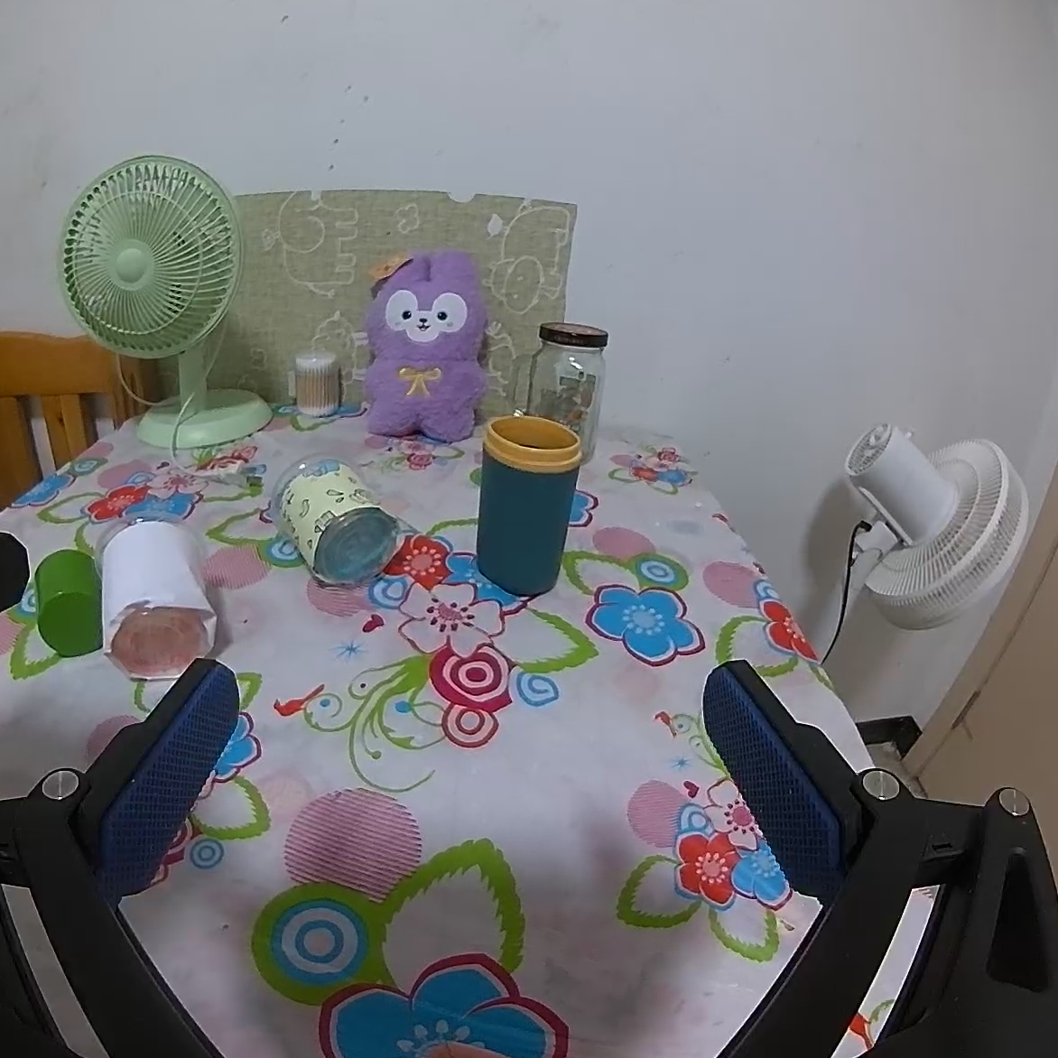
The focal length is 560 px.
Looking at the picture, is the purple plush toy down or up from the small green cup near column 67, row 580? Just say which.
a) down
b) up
b
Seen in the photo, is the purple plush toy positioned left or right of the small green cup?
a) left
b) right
b
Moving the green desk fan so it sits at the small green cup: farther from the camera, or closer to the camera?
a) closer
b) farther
a
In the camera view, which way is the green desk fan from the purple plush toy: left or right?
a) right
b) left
b
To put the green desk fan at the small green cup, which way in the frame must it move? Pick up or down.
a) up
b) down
b
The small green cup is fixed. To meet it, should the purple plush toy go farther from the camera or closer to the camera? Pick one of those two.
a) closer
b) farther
a
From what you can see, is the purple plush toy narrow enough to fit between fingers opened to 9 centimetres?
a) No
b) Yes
a
